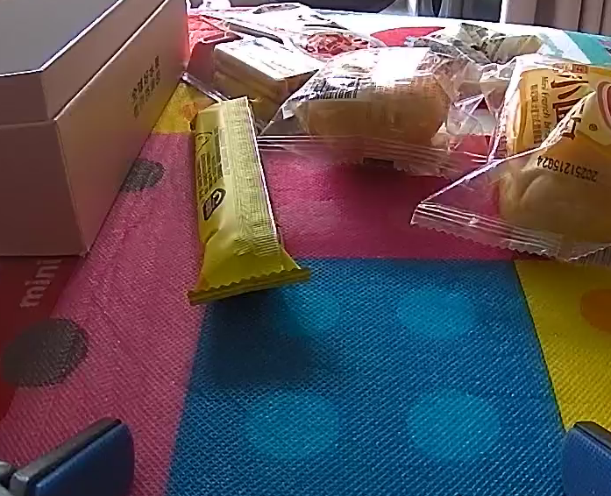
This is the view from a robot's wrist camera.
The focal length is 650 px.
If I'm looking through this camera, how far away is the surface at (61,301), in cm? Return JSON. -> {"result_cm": 19.6}
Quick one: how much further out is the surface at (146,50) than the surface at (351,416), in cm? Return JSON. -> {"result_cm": 10.7}
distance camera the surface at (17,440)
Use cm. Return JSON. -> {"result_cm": 15.2}
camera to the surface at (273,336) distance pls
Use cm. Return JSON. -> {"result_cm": 18.3}
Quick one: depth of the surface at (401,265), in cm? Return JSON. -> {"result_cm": 20.7}
